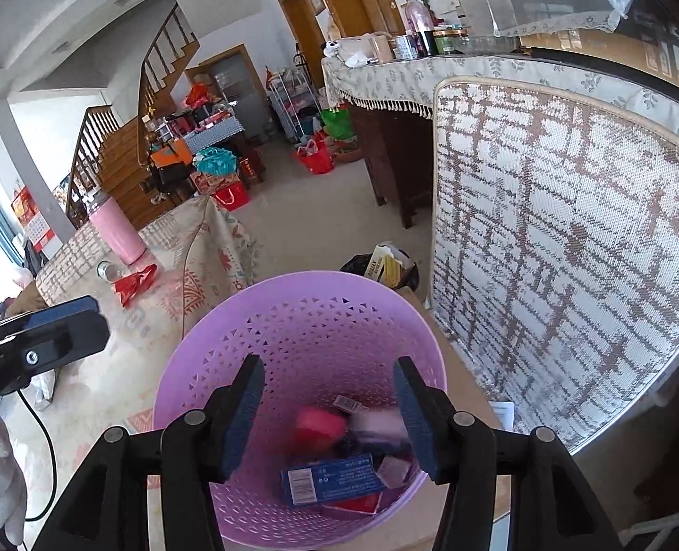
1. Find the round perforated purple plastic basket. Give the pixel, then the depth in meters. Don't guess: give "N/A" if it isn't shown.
(314, 338), 0.29 metres
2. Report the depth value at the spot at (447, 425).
0.07 metres
